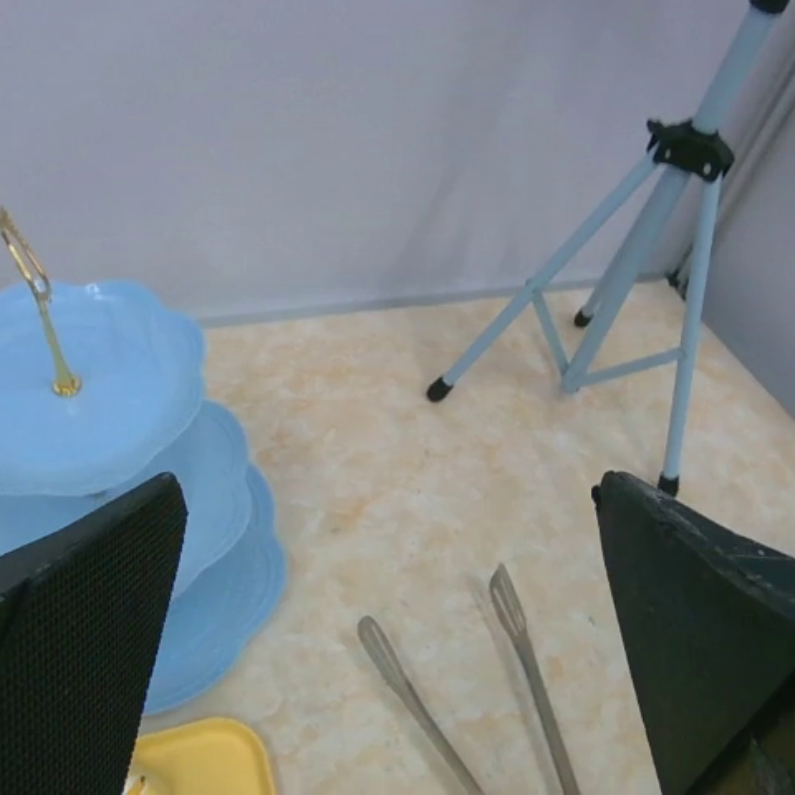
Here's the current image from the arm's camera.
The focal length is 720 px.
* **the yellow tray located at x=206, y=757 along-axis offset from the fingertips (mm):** 38
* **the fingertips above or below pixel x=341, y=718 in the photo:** above
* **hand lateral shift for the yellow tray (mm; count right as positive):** -120
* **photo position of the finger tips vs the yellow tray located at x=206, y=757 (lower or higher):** higher
